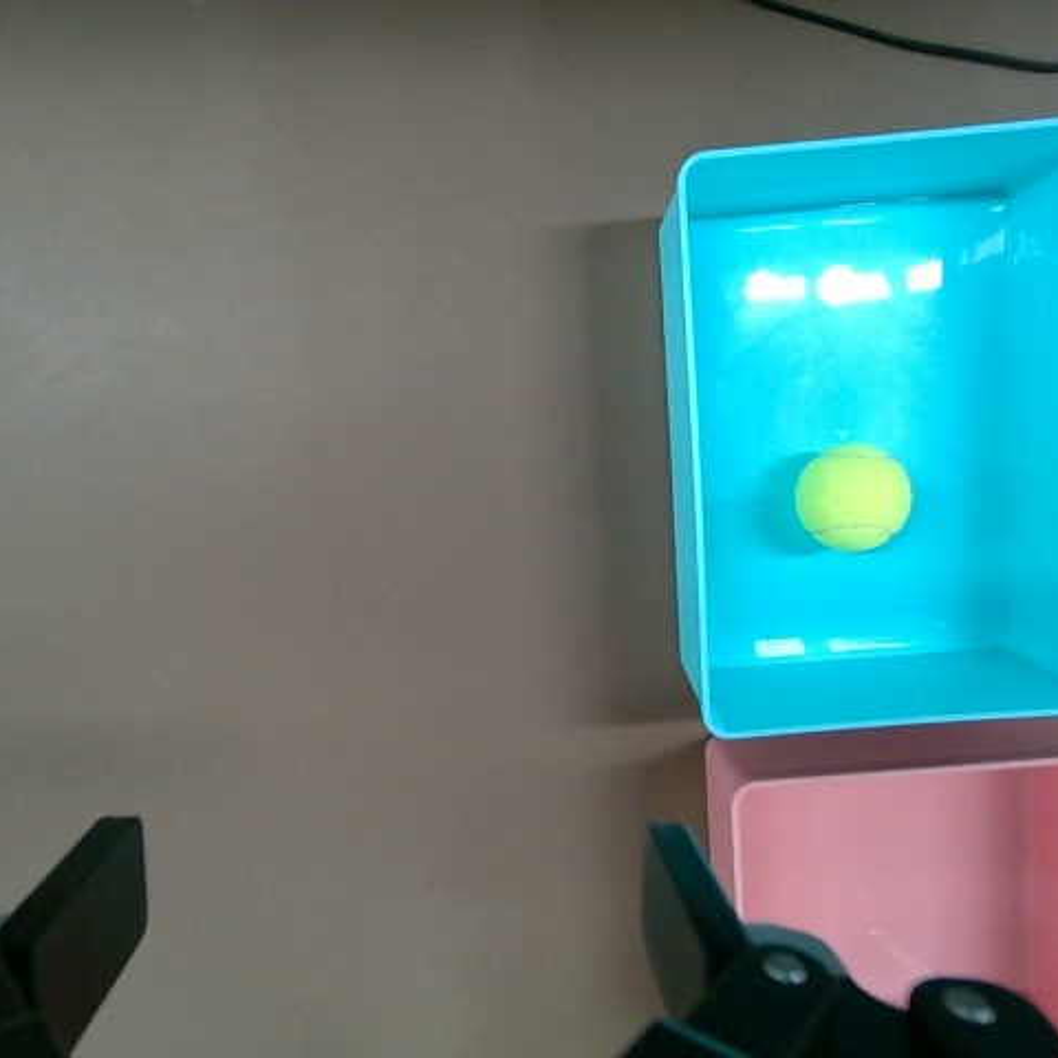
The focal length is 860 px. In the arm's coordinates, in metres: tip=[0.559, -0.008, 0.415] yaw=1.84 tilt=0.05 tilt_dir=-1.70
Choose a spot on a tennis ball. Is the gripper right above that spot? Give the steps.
Tennis ball: at (849, 497)
Spot straight below the gripper: (464, 562)
Gap right in the picture ≈ 0.233 m
Gap up in the picture ≈ 0.045 m
Picture right, in the arm's axes = (cos(yaw), sin(yaw)) = (cos(1.84), sin(1.84)) = (-0.266, 0.964)
Picture up, in the arm's axes = (-sin(yaw), cos(yaw)) = (-0.964, -0.266)
Move = gap right × picture right + gap up × picture up = 0.233 × (-0.266, 0.964) + 0.045 × (-0.964, -0.266) = (-0.105, 0.213) m
Goal = tip + move = (0.559, -0.008) + (-0.105, 0.213) = (0.454, 0.205) m
Length of the move = √((-0.105)² + 0.213²) = 0.237 m
Lined up (within 0.02 m)? 0.237 ≥ 0.02, so no
